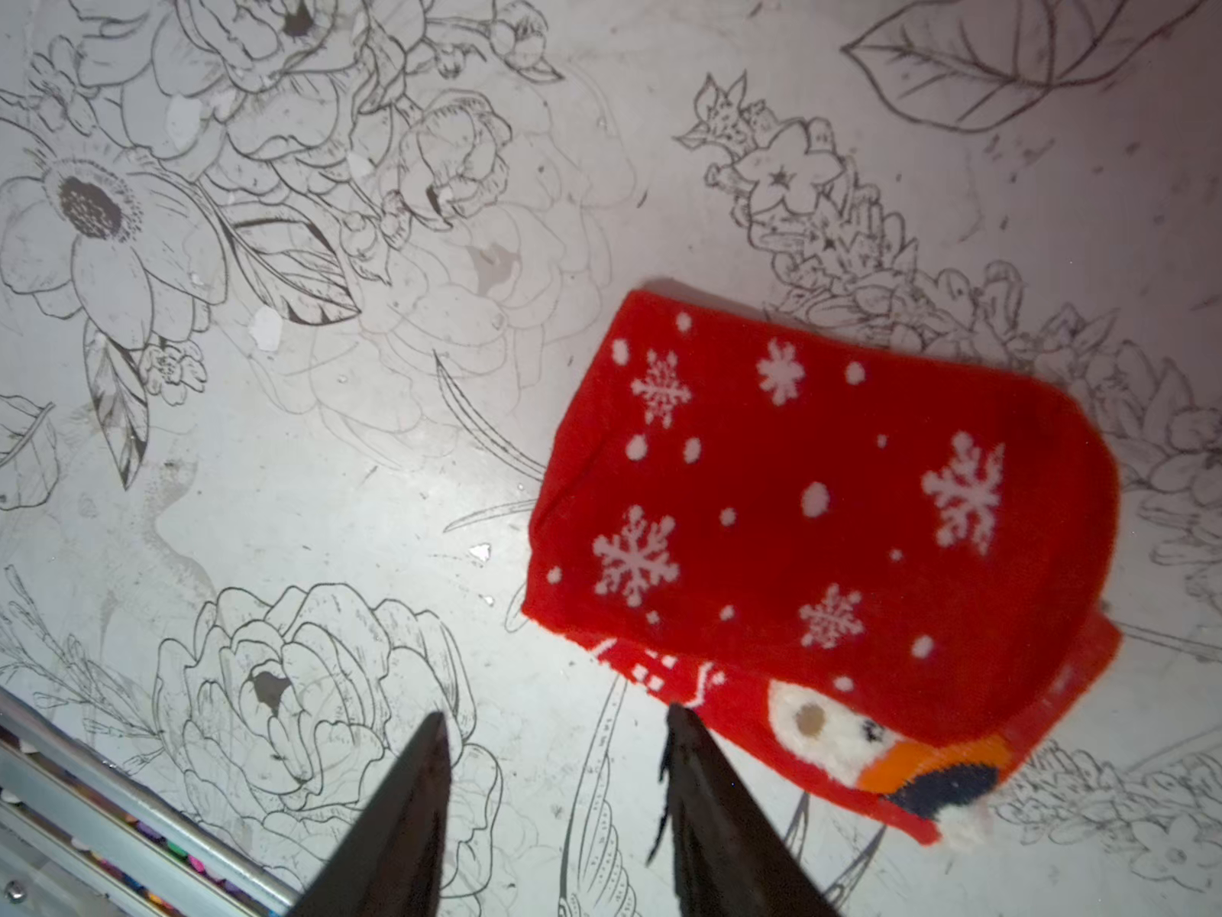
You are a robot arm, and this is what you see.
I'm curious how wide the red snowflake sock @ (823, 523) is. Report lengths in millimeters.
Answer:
132 mm
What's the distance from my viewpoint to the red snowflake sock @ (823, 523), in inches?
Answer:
4.6 in
